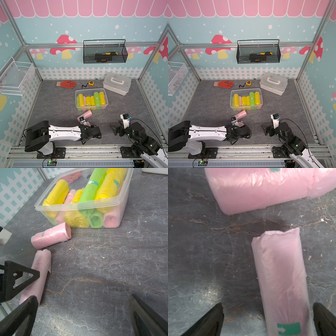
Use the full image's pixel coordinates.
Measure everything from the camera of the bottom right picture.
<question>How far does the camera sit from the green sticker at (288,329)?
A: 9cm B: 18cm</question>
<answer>A: 9cm</answer>
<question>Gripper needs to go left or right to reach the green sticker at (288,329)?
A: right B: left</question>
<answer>A: right</answer>
